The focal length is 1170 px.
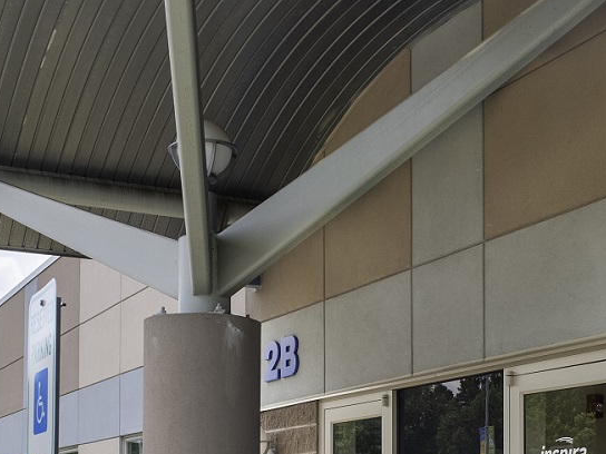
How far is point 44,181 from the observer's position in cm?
973

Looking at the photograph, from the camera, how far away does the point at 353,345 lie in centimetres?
912

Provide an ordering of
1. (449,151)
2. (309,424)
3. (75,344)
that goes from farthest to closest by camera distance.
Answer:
(75,344) → (309,424) → (449,151)

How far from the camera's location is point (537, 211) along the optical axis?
6955mm

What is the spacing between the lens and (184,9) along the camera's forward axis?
229 inches

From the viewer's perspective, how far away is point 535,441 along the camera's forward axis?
6990 mm

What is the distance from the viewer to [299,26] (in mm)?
8454

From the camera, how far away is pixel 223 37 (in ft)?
27.8

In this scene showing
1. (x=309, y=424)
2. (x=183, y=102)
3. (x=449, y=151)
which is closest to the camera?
(x=183, y=102)

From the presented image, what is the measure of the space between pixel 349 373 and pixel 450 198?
191cm

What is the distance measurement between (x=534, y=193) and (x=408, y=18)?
6.62ft

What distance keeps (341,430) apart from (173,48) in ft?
14.2

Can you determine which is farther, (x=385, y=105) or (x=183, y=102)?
(x=385, y=105)

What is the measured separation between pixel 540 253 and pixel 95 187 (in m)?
4.38

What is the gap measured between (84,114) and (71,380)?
946cm

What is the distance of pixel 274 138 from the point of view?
984cm

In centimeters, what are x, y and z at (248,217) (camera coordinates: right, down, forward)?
(-33, -5, 724)

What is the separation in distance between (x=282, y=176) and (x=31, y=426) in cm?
539

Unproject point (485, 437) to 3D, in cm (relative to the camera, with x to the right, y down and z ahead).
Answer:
(117, 136, 744)

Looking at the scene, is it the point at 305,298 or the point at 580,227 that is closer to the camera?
the point at 580,227

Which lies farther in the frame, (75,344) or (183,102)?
(75,344)

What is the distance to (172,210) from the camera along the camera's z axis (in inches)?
399

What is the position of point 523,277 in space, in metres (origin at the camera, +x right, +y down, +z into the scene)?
(1.33, 0.31, 7.05)
